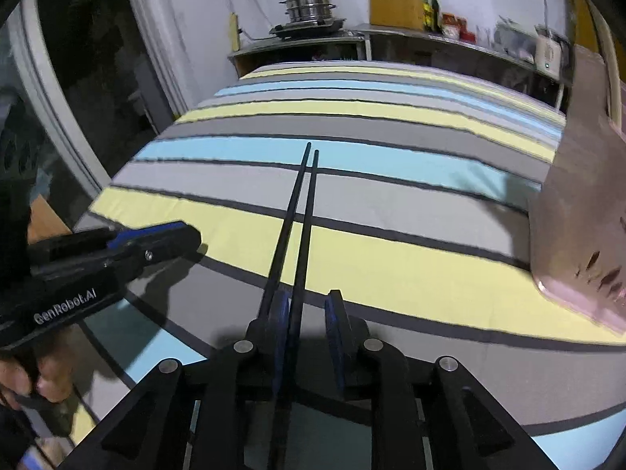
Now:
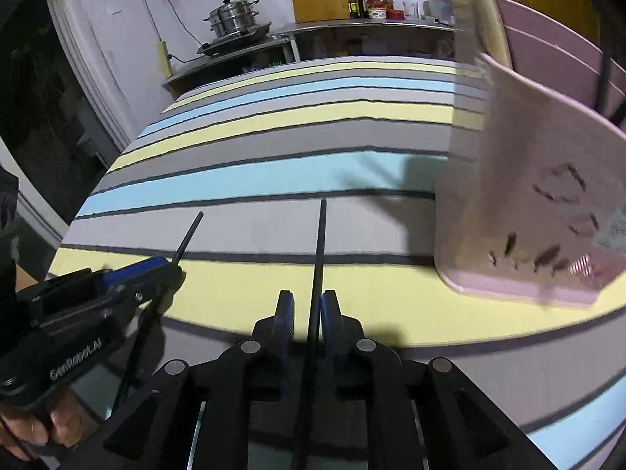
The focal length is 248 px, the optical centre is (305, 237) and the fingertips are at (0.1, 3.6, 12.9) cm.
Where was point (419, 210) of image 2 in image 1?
[519, 223]
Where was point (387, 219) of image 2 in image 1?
[498, 225]
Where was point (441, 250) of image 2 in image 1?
[536, 260]
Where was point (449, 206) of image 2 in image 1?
[546, 223]
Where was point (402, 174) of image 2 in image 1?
[503, 189]
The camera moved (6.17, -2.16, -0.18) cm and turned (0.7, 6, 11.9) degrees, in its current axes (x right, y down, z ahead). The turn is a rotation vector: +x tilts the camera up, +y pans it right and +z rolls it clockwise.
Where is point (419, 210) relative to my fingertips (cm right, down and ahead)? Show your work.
In image 1: (519, 223)
Lens distortion: too large to triangulate
Depth ≈ 14.6 cm
Right of the camera ≈ 7.3 cm
Down from the camera ≈ -1.7 cm
Offset = (right, down, depth) - fingertips = (7.3, -1.7, 14.6) - (0.1, 3.6, 12.9) = (7.2, -5.3, 1.7) cm
Between the fingers? no
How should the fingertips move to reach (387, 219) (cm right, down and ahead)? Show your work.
In image 1: (498, 225)
Lens distortion: too large to triangulate
Depth ≈ 14.8 cm
Right of the camera ≈ 5.1 cm
Down from the camera ≈ -1.1 cm
Offset = (right, down, depth) - fingertips = (5.1, -1.1, 14.8) - (0.1, 3.6, 12.9) = (5.0, -4.7, 1.9) cm
Between the fingers? no
